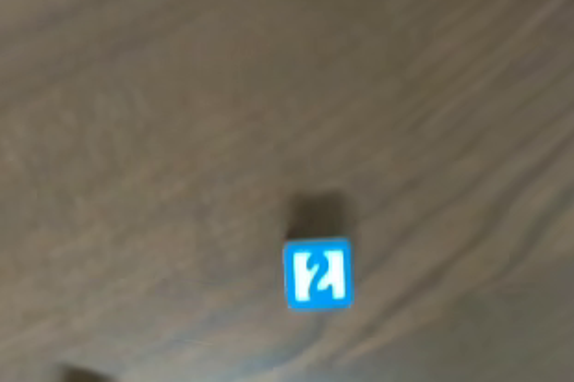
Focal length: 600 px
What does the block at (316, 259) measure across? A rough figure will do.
A grasp on the block at (316, 259) requires a jaw opening of about 0.03 m.
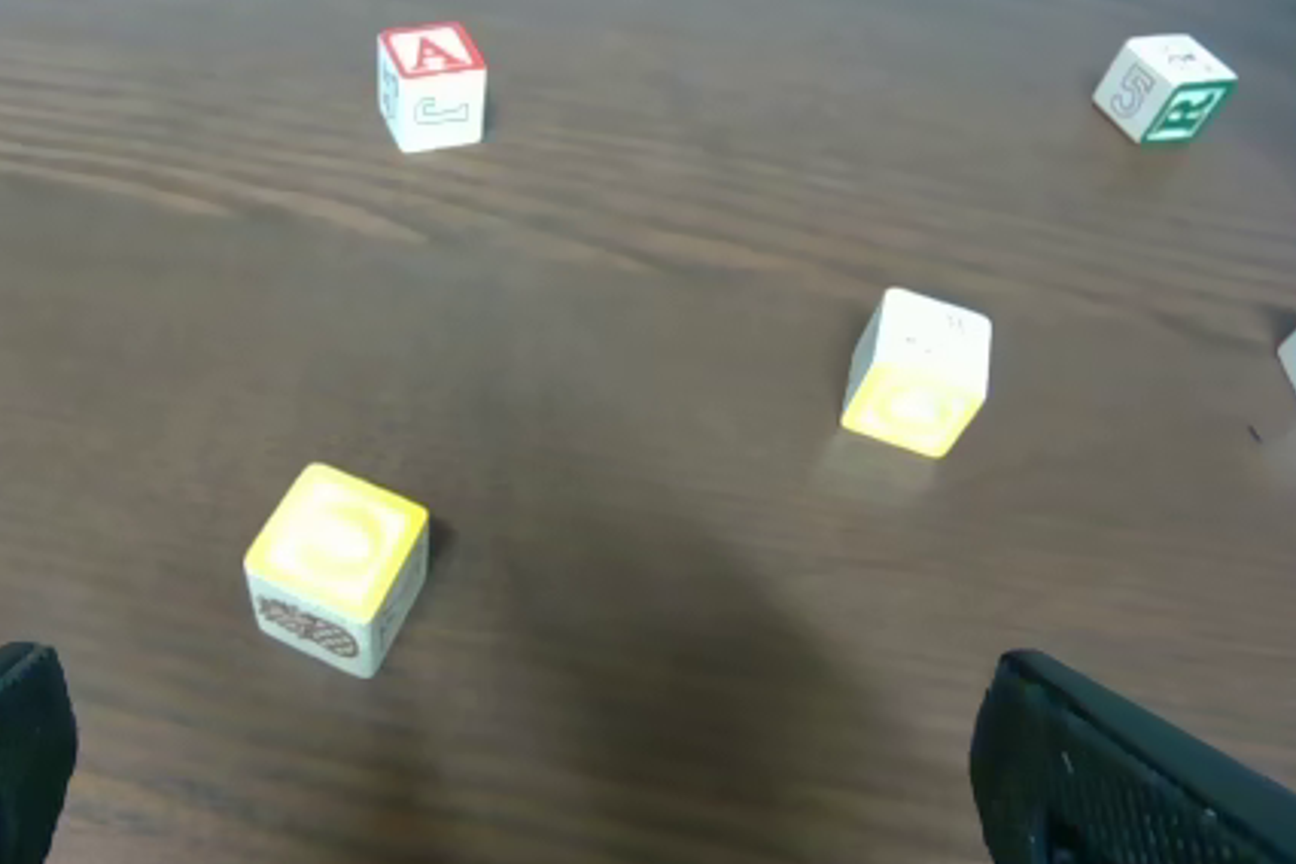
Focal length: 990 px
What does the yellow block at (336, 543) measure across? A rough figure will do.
A grasp on the yellow block at (336, 543) requires a jaw opening of about 0.03 m.
